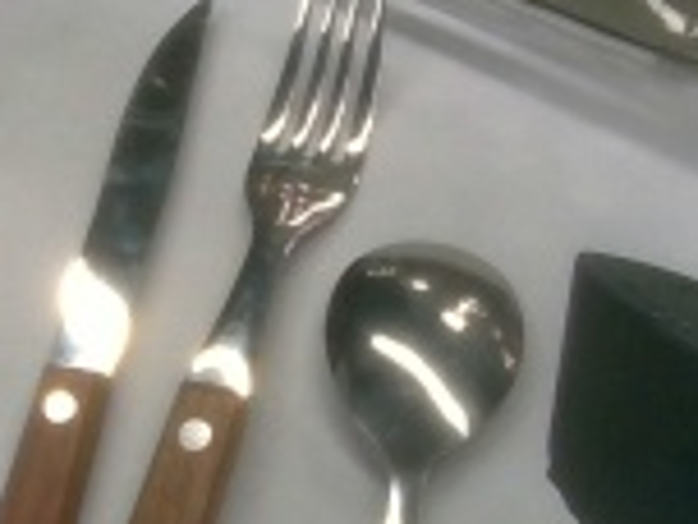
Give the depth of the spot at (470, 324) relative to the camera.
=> Approximately 0.198 m.
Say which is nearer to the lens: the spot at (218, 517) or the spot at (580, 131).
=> Going with the spot at (218, 517).
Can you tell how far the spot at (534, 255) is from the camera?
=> Approximately 0.214 m.
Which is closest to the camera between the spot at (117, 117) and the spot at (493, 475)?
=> The spot at (493, 475), it seems.
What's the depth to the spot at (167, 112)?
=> Somewhere near 0.229 m.
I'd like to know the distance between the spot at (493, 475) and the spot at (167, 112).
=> approx 0.108 m
